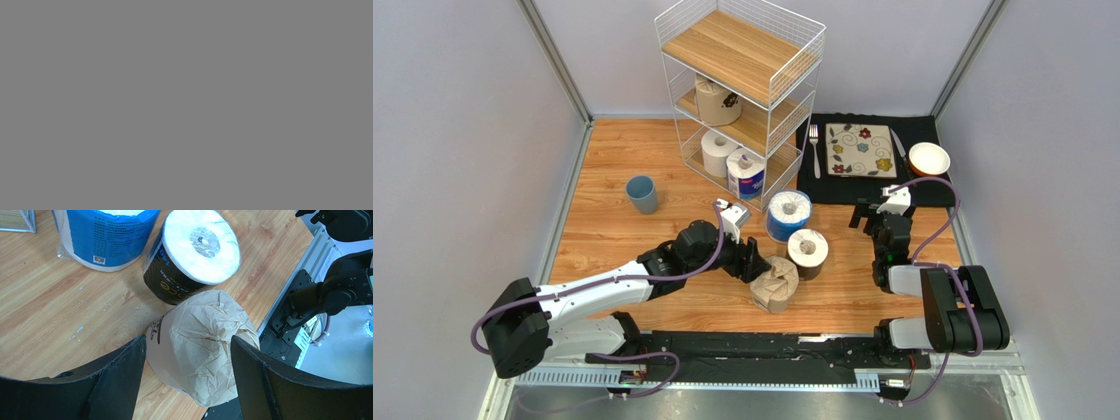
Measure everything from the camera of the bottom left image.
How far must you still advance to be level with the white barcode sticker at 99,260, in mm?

about 115 mm

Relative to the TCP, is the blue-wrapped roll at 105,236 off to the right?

no

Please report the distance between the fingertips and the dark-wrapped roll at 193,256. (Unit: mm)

about 102 mm

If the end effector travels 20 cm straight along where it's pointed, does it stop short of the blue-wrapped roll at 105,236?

no

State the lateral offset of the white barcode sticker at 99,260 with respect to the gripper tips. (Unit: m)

0.108 m left

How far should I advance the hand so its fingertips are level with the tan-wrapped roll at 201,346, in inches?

about 0.2 in

